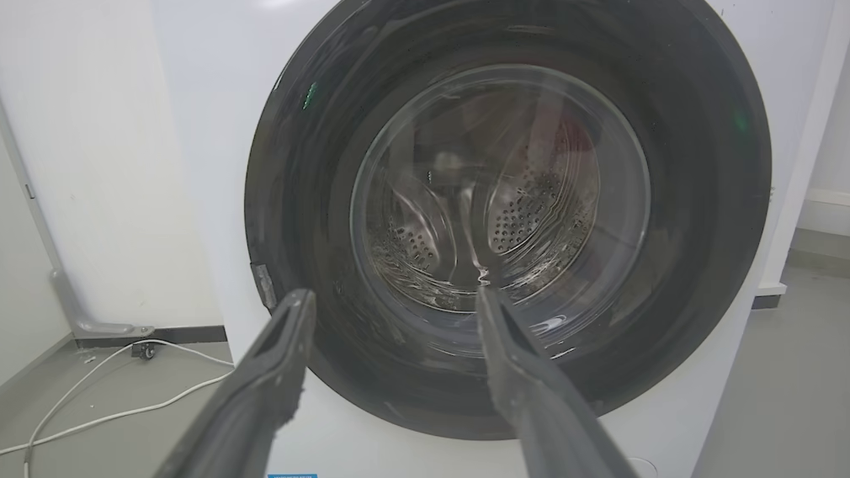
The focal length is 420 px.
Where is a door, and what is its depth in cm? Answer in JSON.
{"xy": [395, 295], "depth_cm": 49.7}
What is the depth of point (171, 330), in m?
1.152
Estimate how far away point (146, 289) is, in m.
1.097
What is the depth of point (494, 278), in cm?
51.0
